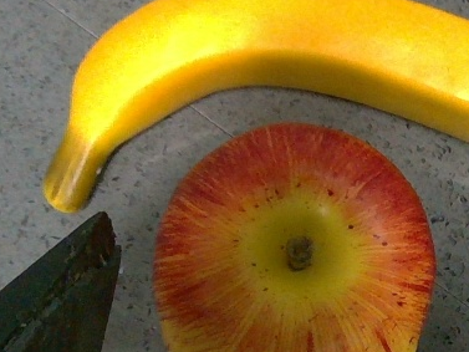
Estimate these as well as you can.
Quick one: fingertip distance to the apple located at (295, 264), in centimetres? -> Roughly 1.2 cm
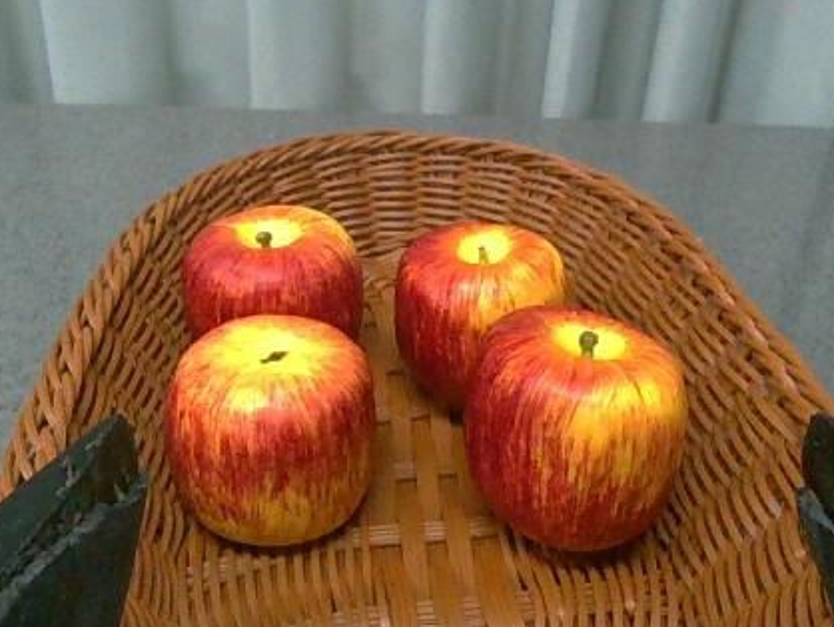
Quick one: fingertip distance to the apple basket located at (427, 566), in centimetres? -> Roughly 16.9 cm
